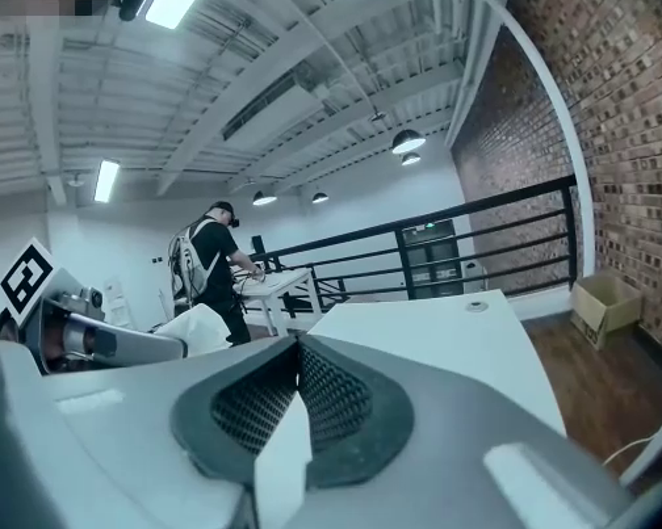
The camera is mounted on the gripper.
What's the depth to the surface at (317, 209)?
Answer:
Roughly 622cm from the viewpoint.
For the surface at (489, 239) and the surface at (139, 292), which is farther from the camera?
Answer:
the surface at (489, 239)
How far back from the lens is the surface at (393, 71)?
Answer:
197cm.
Let me know the depth of the surface at (179, 126).
Answer:
The depth is 178cm.
What's the straight distance from the surface at (179, 126) over to the surface at (317, 209)?
Answer:
Roughly 470cm.
What's the distance between the surface at (489, 239) and the surface at (367, 147)?
Answer:
About 342cm, straight-line.
Find the depth of the surface at (367, 147).
Answer:
That's 435cm.
